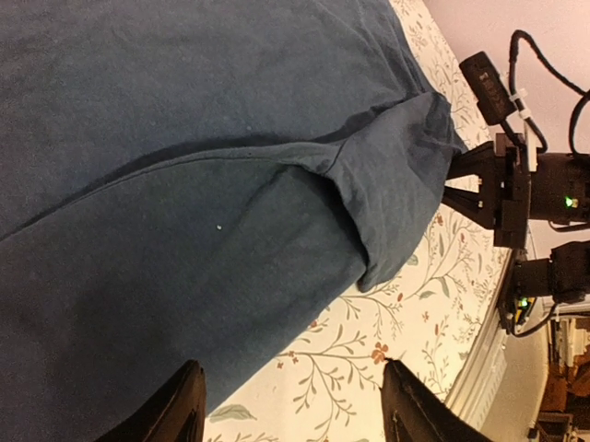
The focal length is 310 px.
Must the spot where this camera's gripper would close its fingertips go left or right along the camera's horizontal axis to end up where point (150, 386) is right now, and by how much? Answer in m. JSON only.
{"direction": "left", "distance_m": 0.062}

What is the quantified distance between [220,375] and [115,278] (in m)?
0.07

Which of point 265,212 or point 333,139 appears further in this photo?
point 333,139

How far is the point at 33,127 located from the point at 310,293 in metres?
0.17

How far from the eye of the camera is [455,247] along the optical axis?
30.6 centimetres

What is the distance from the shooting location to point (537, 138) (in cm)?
18.2

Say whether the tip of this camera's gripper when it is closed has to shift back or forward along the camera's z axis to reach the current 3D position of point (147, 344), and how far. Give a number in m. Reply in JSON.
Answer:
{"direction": "forward", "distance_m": 0.025}

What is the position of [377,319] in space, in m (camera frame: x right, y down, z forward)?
(0.061, 0.073, 0.212)

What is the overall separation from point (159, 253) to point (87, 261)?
0.03 m

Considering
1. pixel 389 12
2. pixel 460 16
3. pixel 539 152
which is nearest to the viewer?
pixel 539 152

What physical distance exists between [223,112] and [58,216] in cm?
10.3

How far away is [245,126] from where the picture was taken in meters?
0.17

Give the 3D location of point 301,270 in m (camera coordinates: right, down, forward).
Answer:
(0.005, 0.029, 0.171)

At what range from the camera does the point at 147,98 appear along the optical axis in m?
0.14

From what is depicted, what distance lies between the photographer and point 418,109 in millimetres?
280

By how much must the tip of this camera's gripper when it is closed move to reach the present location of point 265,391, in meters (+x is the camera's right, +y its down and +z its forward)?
(-0.015, 0.043, 0.058)

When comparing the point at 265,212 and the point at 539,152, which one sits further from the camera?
the point at 539,152

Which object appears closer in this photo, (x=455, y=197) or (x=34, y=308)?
(x=34, y=308)

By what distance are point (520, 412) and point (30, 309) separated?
74.1 centimetres

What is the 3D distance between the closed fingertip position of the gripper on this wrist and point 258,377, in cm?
7.0

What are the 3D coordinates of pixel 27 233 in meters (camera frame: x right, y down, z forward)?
(-0.110, 0.007, 0.098)

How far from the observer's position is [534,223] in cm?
55.2

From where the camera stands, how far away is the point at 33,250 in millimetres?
99

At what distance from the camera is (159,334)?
123mm

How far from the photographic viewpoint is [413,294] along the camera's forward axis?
24.4cm

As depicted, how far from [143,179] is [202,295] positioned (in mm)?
60

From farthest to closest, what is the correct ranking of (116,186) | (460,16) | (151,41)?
(460,16) → (151,41) → (116,186)
